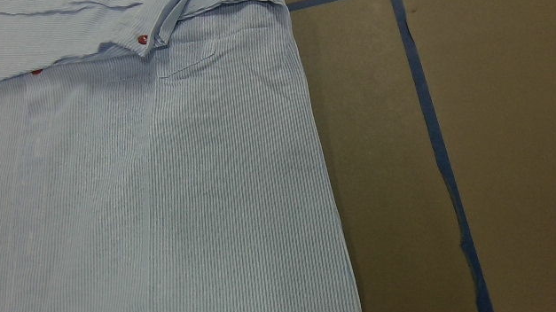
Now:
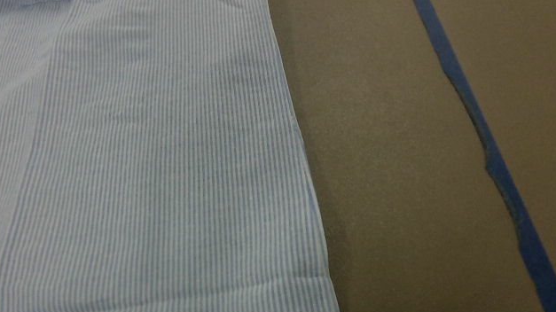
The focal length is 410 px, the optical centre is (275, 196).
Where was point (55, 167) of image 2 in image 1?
[168, 232]
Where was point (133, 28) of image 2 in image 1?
[207, 114]
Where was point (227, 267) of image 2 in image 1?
[295, 310]
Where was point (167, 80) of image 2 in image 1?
[239, 163]
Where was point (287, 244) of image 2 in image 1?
[333, 296]
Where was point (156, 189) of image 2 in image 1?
[243, 253]
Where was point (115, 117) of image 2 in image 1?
[205, 194]
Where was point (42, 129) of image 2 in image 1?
[153, 202]
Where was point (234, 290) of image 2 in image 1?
out of view
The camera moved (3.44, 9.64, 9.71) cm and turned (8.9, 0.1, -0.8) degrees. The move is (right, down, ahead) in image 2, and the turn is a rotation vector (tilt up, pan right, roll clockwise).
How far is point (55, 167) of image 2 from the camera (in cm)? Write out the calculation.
In image 1: (168, 232)
Lens distortion: small
Corrected for the turn = (168, 232) rotated by (-8.9, -0.1, 0.8) degrees = (163, 296)
Shift in y = 296 − 167 = 129 px
Pixels from centre = 296 − 196 = 100 px
Depth = (focal length × move down − pixels from centre × move ahead) ÷ shift = (410 × 9.64 − 100 × 9.71) ÷ 129 = (3952.4 − 971) ÷ 129 = 2981.4 ÷ 129 = 23.1 cm
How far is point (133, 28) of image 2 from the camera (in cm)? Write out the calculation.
In image 1: (207, 114)
Lens distortion: small
Corrected for the turn = (207, 114) rotated by (-8.9, -0.1, 0.8) degrees = (208, 178)
Shift in y = 178 − 28 = 150 px
Pixels from centre = 178 − 196 = -18 px
Depth = (focal length × move down − pixels from centre × move ahead) ÷ shift = (410 × 9.64 − (-18) × 9.71) ÷ 150 = (3952.4 − (-174.78)) ÷ 150 = 4127.18 ÷ 150 = 27.5 cm
